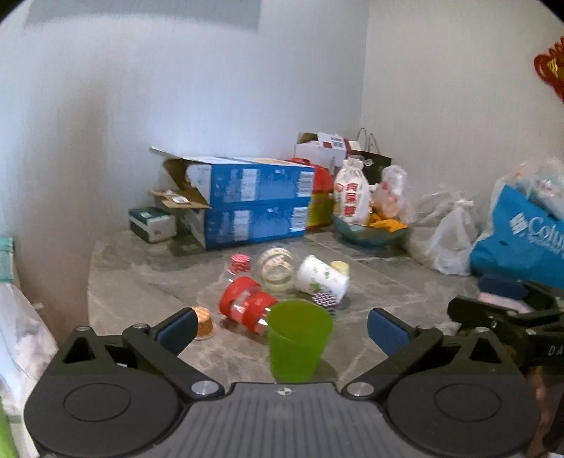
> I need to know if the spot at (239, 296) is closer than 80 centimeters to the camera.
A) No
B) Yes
B
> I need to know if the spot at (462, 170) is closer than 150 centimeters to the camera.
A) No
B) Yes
B
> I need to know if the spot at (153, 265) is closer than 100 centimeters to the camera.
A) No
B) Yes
B
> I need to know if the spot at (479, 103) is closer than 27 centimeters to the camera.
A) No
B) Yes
A
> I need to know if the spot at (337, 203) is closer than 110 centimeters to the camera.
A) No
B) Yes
B
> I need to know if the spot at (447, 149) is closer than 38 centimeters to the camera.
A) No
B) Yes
A
